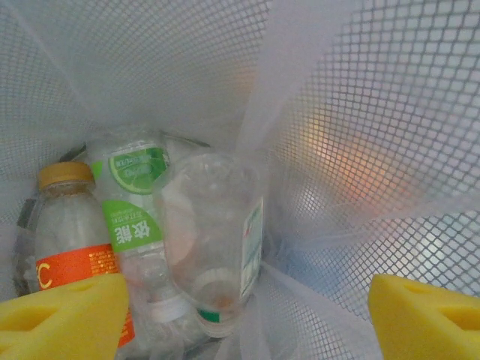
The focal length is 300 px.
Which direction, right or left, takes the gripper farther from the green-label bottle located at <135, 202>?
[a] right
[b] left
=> a
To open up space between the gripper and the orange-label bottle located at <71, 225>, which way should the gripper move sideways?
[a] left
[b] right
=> b
